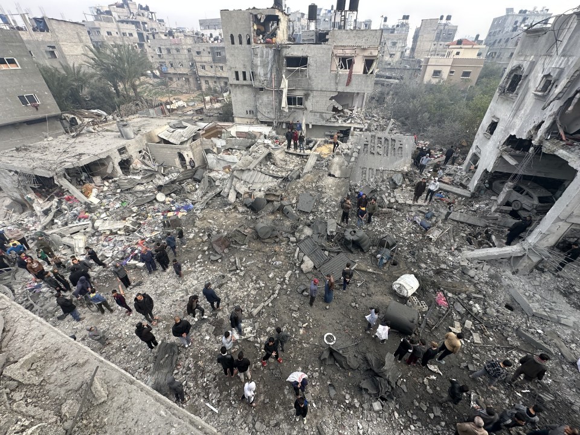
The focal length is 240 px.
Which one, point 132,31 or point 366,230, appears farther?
point 132,31

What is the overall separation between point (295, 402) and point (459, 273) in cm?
748

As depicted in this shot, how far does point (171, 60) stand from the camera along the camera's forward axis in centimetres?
4762

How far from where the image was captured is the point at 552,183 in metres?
12.1

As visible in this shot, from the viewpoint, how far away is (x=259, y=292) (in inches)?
329

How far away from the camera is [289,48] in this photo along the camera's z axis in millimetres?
19812

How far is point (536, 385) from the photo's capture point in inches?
234

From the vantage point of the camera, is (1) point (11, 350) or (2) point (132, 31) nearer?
(1) point (11, 350)

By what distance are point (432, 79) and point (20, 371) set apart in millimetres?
50475

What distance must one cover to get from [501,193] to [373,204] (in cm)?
681

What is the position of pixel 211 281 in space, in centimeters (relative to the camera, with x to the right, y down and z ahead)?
(-291, 237, 884)

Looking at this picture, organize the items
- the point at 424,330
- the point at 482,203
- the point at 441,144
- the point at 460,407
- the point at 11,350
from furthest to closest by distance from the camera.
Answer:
the point at 441,144
the point at 482,203
the point at 424,330
the point at 460,407
the point at 11,350

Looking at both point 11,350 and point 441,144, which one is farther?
point 441,144

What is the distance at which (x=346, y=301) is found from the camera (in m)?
8.10

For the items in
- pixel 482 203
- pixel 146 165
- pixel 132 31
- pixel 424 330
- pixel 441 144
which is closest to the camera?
pixel 424 330

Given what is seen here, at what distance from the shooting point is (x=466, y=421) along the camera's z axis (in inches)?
209

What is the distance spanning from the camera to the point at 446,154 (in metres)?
15.8

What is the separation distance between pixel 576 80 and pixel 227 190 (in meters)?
14.4

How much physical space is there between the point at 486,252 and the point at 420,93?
30545 millimetres

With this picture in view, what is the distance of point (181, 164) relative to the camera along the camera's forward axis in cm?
1659

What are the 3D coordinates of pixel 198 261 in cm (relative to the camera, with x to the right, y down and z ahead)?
(-373, 181, 969)

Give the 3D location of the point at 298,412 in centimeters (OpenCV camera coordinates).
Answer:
(20, 443, 539)

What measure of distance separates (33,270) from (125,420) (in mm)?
8170
